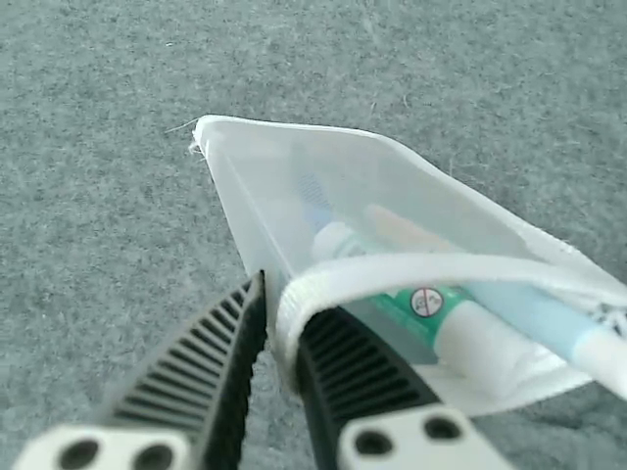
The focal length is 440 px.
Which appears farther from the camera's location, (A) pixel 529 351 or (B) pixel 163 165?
(B) pixel 163 165

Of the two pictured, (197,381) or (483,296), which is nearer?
(197,381)

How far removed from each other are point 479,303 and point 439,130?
7.35 inches

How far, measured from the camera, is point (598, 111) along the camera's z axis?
1.000ft

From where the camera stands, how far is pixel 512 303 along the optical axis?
0.135 m

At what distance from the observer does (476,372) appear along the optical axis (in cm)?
13.8

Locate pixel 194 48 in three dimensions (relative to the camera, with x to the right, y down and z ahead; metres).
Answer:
(-0.085, -0.136, 0.318)

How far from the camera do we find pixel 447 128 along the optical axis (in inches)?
11.87

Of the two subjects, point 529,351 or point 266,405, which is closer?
point 529,351

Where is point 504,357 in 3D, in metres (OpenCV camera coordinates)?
(0.058, 0.036, 0.134)

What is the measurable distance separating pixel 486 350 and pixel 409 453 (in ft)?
0.246

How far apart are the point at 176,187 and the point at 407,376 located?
0.228m

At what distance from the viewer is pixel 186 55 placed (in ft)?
1.035

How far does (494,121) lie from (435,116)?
40 millimetres

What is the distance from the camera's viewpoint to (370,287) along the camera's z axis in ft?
0.371

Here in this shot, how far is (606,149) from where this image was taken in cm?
29.6

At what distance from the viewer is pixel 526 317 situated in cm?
13.1

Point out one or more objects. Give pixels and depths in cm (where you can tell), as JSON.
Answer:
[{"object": "light blue pen", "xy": [549, 313]}, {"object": "green label", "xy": [431, 308], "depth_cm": 14.6}]
